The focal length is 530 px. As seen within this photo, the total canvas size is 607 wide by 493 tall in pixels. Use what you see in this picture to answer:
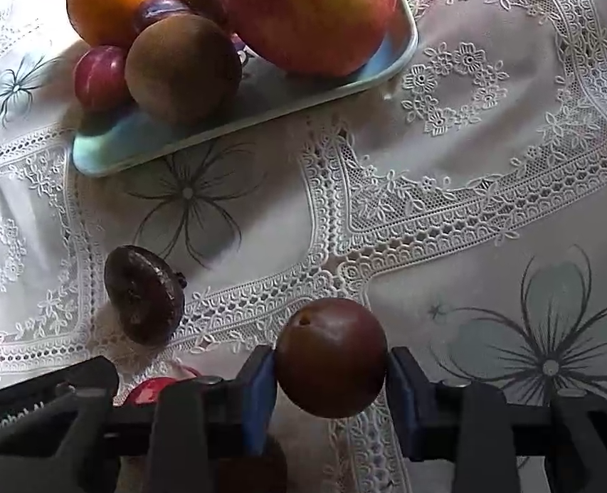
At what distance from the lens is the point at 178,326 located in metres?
0.24

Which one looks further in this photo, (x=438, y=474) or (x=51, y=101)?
(x=51, y=101)

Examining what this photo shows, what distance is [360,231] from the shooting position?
0.21m

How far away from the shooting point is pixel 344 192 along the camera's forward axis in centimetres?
23.1

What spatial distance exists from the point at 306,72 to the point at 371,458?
0.528ft

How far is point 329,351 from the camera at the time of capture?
128mm

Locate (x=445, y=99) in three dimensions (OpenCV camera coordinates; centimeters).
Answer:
(6.2, -6.5, 22.4)

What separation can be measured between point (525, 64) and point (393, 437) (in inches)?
6.46

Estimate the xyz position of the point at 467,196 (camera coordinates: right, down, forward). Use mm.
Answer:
(66, -20, 205)

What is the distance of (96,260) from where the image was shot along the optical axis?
10.79 inches

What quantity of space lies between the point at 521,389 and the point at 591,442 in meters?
0.11

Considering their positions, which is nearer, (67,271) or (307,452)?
(307,452)

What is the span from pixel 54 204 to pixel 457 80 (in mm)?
226

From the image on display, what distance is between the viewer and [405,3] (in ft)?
0.76

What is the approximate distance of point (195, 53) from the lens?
228 millimetres

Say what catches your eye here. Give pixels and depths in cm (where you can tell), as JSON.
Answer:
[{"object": "pale blue tray", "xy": [208, 126], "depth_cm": 25.2}, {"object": "dark red plum", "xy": [330, 366], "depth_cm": 12.7}, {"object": "wrinkled dark passion fruit", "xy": [143, 292], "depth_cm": 22.9}, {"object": "red fruit", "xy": [149, 390]}]

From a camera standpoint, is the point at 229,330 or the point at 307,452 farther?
the point at 229,330

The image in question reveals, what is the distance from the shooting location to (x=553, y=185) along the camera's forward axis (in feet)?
0.63
